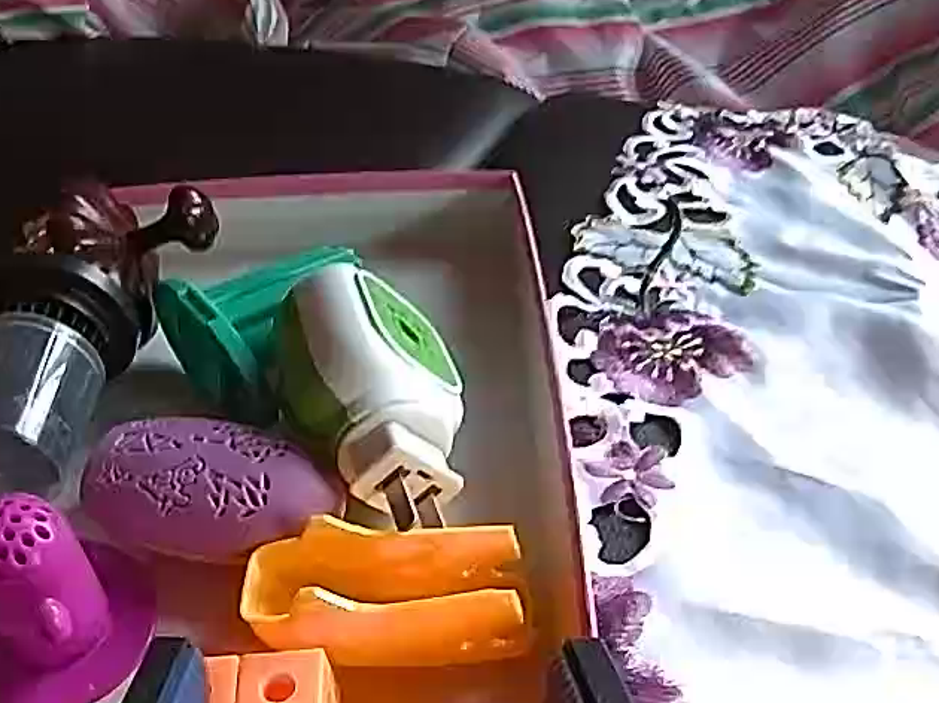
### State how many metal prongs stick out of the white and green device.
Two prongs

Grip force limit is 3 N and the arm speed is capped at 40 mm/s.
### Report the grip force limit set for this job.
The grip force limit is 3 N.

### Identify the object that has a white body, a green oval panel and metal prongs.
It is a plug-in device, like an air freshener or mosquito repellent.

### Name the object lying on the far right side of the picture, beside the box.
White cloth with floral lace edging

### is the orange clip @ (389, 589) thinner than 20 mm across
no

